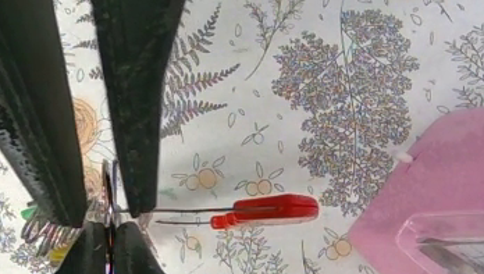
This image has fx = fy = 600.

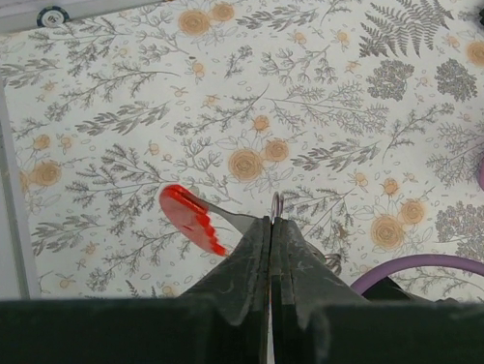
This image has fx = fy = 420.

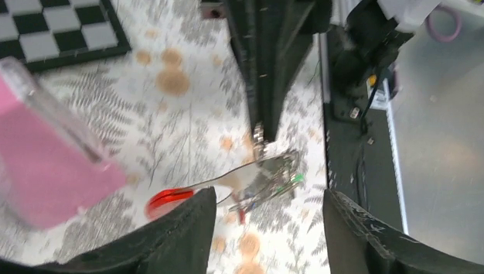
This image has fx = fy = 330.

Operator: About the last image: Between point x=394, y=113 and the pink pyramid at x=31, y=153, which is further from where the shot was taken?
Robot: point x=394, y=113
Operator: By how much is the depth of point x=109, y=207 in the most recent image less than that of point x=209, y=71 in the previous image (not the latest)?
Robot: 4.5 inches
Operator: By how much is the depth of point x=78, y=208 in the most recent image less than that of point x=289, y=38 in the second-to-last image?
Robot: 6.1 inches
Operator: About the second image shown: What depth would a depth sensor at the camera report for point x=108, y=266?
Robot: 18.1 inches
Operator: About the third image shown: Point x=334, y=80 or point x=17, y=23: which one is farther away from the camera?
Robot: point x=334, y=80
